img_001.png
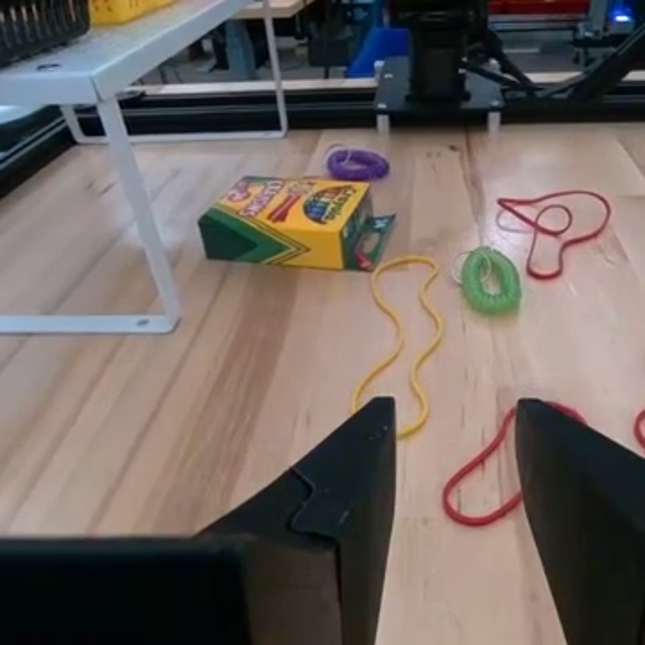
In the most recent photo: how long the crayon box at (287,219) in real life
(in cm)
approx. 11.8cm

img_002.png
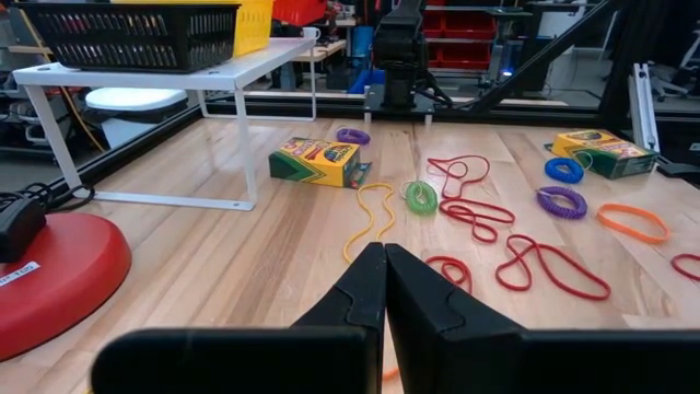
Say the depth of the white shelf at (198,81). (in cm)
approx. 30.8cm

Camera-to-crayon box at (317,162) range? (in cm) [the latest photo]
approx. 41.6cm

